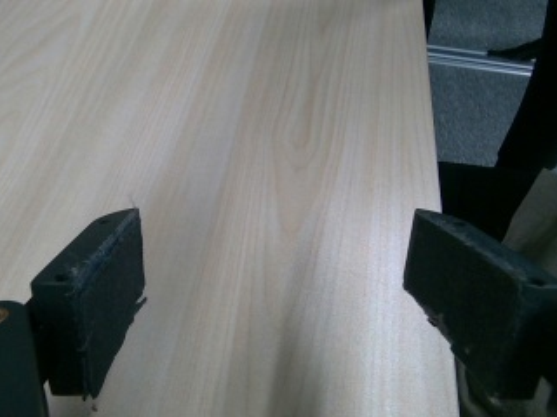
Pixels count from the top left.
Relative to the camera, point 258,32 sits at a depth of 25.1cm.
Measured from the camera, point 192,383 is 13.8cm away.
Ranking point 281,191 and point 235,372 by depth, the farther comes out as point 281,191.
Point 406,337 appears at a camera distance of 15.6cm.
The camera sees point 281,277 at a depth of 16.4cm.
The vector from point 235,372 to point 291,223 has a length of 7.0cm.
